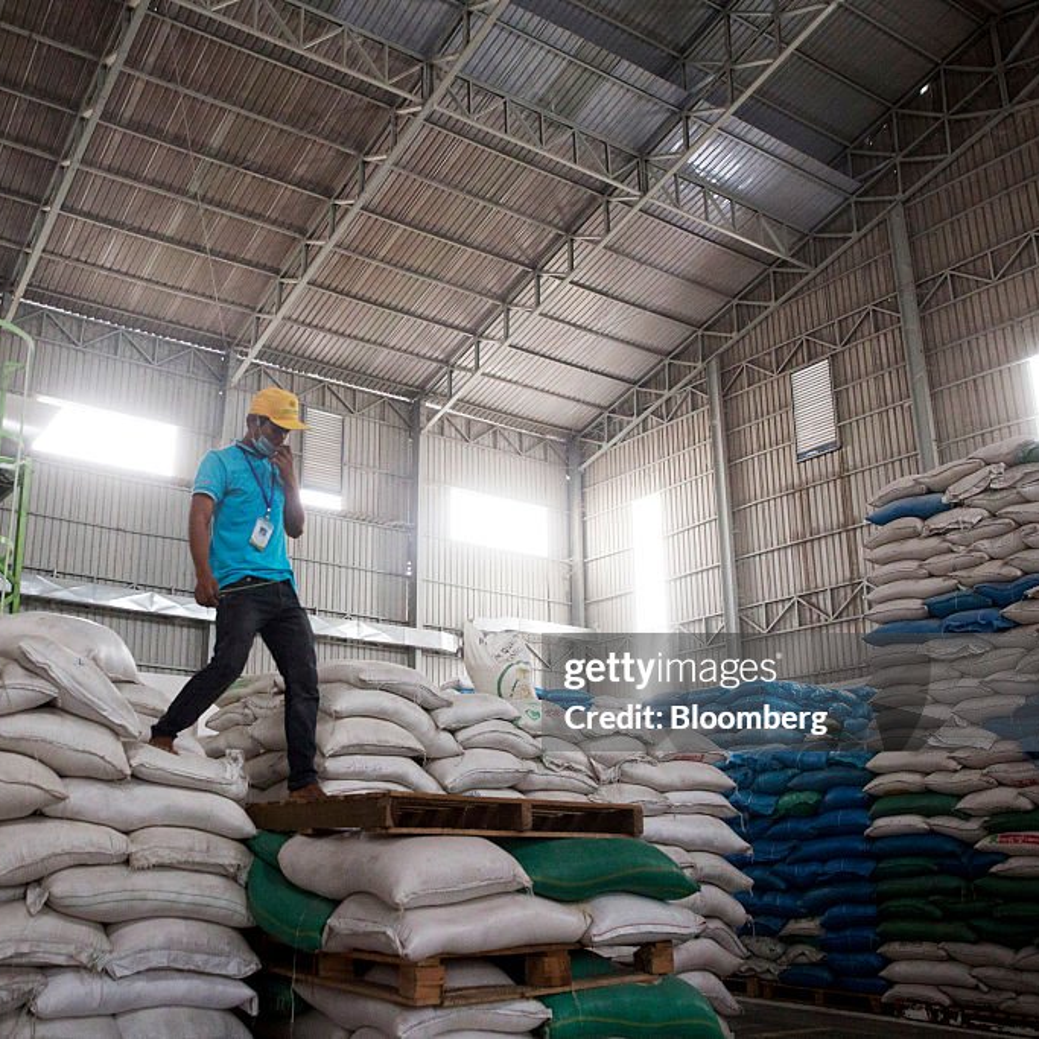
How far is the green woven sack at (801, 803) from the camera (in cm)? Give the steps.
Opposite edges: (775, 806), (822, 801)
Actual size ≈ 32.8 cm
Size in pixels = √((822 − 775)² + (806 − 801)²) = 47 px
Focal length ≈ 1010 px
Depth = focal length × actual size / size in pixels = 1010 × 32.8 / 47 = 704.9 cm
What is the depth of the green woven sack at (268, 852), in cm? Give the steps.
Opposite edges: (246, 842), (279, 854)
Actual size ≈ 14.8 cm
Size in pixels = √((279 − 246)² + (854 − 842)²) = 35 px
Depth = focal length × actual size / size in pixels = 1010 × 14.8 / 35 = 427.1 cm
